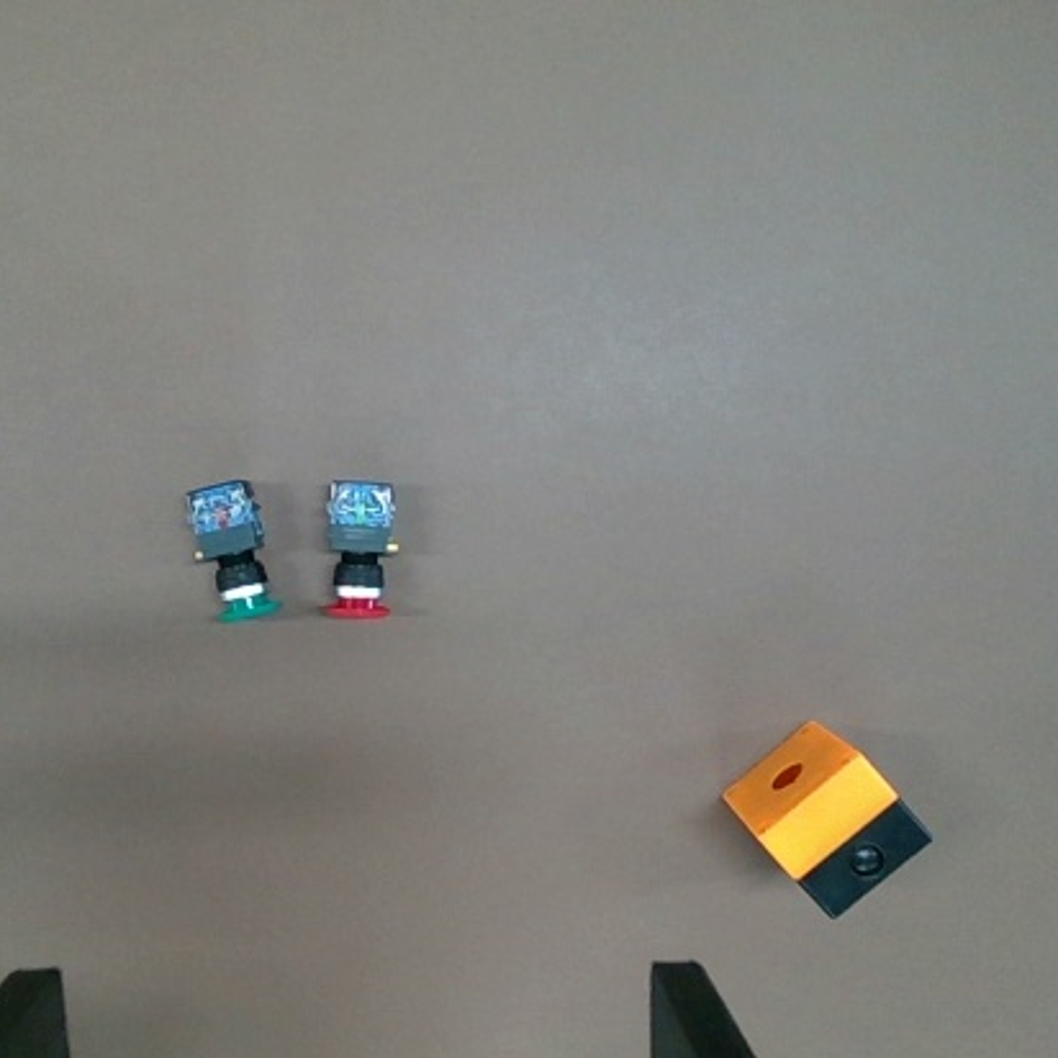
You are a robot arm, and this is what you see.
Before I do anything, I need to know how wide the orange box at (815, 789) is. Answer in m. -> 0.070
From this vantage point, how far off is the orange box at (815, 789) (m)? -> 0.532
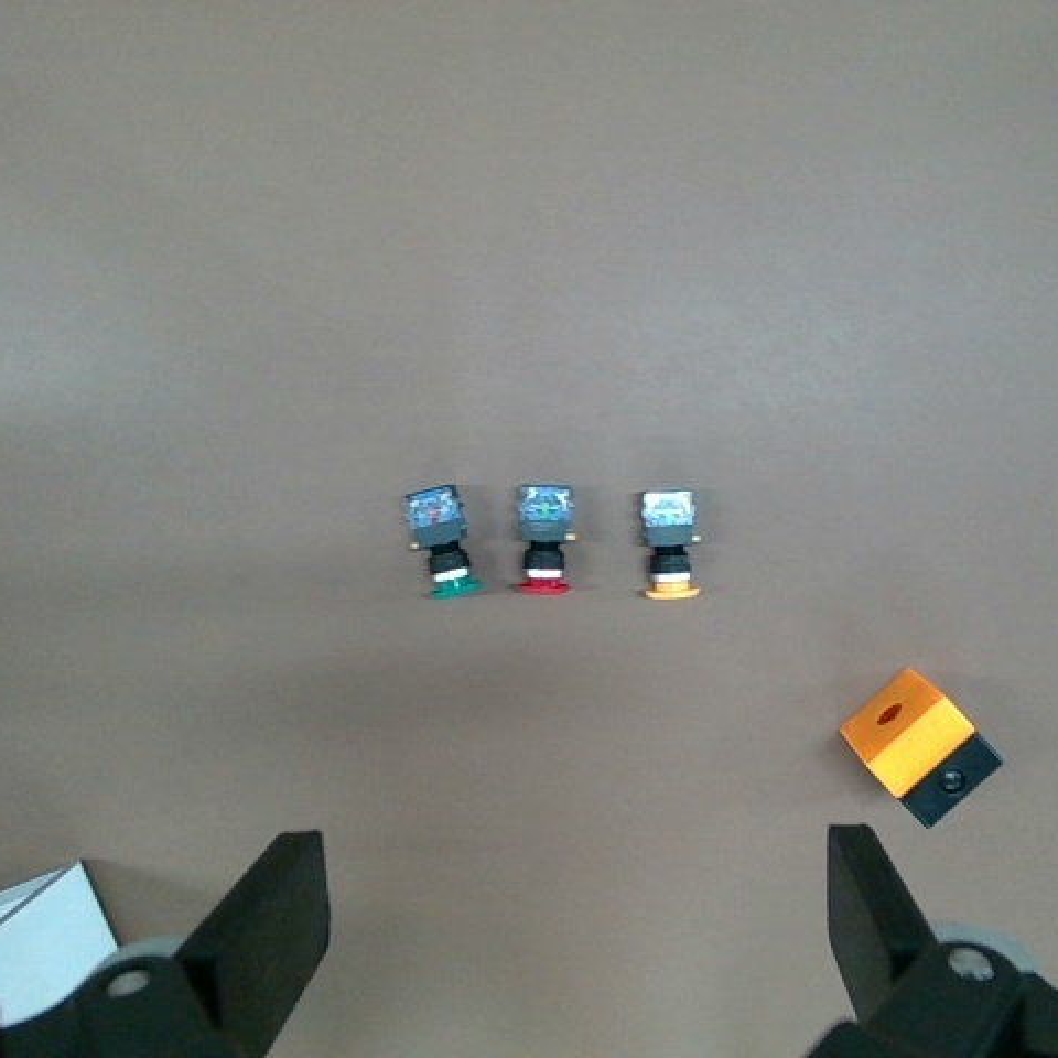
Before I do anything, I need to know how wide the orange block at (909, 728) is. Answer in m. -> 0.070
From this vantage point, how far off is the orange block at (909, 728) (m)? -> 0.573
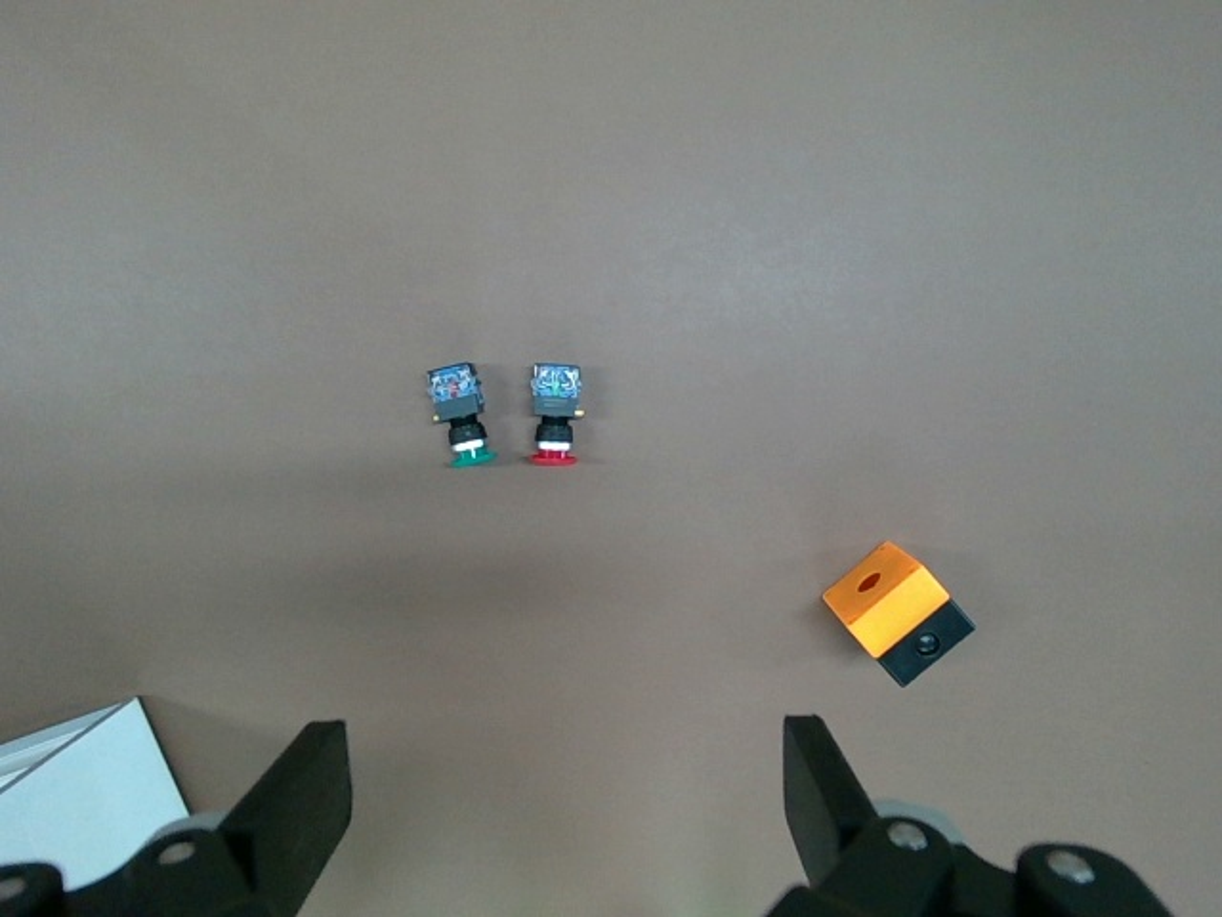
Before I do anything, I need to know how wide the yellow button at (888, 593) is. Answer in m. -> 0.071
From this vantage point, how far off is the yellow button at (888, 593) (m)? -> 0.537
